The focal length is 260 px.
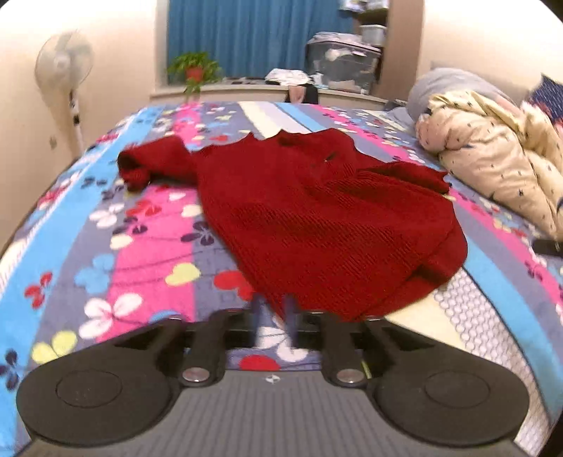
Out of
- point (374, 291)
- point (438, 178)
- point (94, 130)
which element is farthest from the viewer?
point (94, 130)

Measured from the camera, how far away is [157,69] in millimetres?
1544

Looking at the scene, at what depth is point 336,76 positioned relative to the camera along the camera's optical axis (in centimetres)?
188.9

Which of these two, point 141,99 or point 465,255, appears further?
point 141,99

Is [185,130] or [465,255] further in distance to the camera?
[185,130]

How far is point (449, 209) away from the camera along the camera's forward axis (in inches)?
17.66

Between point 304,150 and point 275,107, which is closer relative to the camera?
point 304,150

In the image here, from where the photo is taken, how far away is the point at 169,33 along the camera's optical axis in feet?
5.69

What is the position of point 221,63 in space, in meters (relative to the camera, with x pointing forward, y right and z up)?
(2.055, -0.498, 1.618)

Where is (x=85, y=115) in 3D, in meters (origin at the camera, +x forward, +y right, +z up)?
(1.407, -1.394, 0.883)

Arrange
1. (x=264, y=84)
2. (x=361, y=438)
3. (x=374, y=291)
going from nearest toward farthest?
(x=361, y=438) < (x=374, y=291) < (x=264, y=84)

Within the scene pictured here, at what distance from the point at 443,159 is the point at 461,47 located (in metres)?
1.55

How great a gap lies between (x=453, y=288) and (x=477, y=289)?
0.186 feet

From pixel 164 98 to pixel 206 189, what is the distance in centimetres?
164.5

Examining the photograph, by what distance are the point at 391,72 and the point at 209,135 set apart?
6.323 feet

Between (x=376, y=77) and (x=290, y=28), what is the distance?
0.95 m

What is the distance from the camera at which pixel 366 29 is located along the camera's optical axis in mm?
1856

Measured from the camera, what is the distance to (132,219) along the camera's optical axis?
398mm

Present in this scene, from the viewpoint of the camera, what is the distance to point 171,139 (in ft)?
1.76

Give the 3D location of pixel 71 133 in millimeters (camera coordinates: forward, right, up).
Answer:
(1386, -1494, 749)

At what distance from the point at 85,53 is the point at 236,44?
1415 mm

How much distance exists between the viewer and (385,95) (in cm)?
195.5

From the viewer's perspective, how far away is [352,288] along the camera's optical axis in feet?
0.98
